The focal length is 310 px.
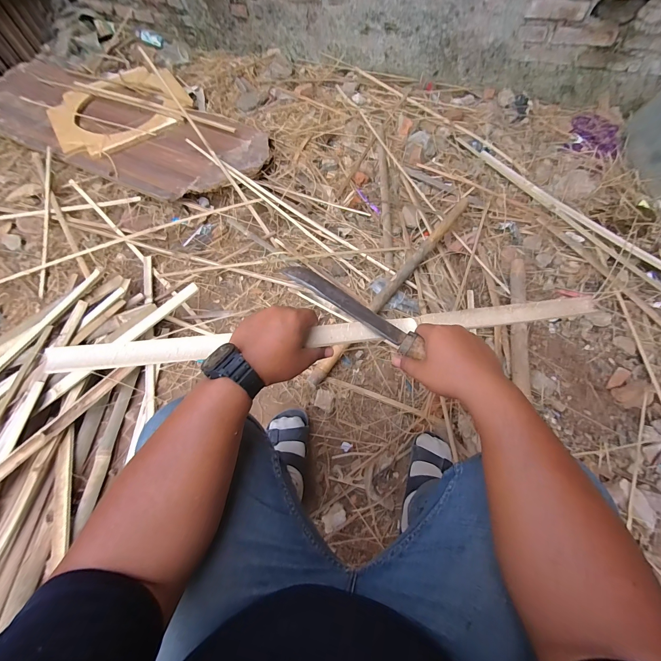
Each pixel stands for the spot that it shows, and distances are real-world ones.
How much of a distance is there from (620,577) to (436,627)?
0.191 metres

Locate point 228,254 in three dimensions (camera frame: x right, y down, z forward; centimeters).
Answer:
(-33.5, -25.0, 103.1)

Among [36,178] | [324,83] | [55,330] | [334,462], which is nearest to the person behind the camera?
[334,462]

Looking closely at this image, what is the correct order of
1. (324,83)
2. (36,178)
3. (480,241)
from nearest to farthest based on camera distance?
(480,241) < (36,178) < (324,83)

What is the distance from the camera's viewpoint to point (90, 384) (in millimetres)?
800

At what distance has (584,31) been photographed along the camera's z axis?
1.067 metres

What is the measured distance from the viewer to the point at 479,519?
34.6 centimetres

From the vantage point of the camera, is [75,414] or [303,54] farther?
[303,54]

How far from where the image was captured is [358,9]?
117.4 centimetres

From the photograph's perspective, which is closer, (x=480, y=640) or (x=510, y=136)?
(x=480, y=640)

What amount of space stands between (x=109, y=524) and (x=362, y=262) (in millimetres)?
843

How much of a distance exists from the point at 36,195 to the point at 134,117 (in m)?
0.443

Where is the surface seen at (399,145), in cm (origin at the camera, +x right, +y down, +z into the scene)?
(25.5, -67.6, 113.9)

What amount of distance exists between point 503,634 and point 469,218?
1060mm

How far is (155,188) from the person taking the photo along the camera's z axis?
104.3 centimetres

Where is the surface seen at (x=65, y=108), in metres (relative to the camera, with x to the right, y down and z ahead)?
(-0.992, -0.831, 1.189)

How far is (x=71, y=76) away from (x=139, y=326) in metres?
1.327

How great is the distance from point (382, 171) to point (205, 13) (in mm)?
1035

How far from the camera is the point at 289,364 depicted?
0.363 meters

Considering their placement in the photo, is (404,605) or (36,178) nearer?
(404,605)

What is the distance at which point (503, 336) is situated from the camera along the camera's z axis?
2.767 ft

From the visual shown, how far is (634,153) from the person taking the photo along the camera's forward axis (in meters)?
1.119

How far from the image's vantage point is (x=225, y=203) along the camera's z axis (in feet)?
3.652
